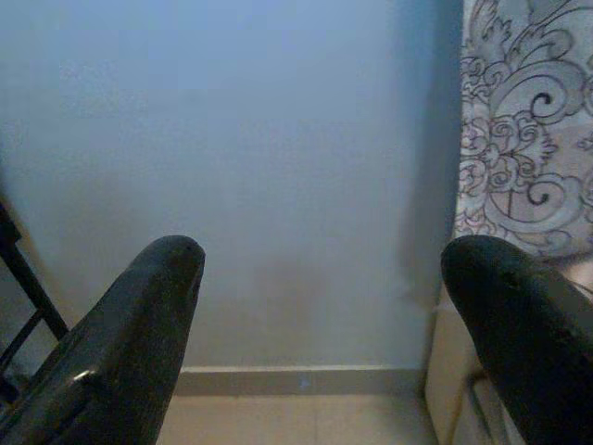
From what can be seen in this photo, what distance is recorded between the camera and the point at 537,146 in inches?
13.39

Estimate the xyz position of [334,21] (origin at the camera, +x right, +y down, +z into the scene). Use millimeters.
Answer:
(45, -239, 455)

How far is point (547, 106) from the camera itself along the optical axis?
330 mm

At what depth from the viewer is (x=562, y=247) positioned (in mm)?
347

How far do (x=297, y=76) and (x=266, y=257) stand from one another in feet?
1.02

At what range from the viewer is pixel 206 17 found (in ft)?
1.50

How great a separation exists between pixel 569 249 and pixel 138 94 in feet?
1.76

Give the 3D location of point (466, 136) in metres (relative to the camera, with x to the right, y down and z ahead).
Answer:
(0.179, -0.086, 0.395)

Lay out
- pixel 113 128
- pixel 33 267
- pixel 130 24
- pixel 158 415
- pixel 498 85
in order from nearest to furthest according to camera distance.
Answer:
pixel 158 415 < pixel 498 85 < pixel 130 24 < pixel 113 128 < pixel 33 267

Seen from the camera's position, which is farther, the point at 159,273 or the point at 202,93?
the point at 202,93

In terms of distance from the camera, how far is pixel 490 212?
0.38 metres

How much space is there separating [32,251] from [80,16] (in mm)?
437

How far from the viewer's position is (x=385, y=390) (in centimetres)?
86.3

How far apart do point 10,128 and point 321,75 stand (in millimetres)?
461

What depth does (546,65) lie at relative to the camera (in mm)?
326

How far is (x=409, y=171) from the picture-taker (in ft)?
1.83

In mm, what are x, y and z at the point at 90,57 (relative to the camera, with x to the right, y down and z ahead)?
(-272, -211, 492)

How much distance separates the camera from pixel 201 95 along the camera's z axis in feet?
1.68

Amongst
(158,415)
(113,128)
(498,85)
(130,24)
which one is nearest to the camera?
(158,415)

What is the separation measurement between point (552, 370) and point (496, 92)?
0.36 meters

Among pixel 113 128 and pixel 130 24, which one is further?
pixel 113 128

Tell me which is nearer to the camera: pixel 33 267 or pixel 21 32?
pixel 21 32

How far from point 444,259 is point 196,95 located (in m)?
0.48
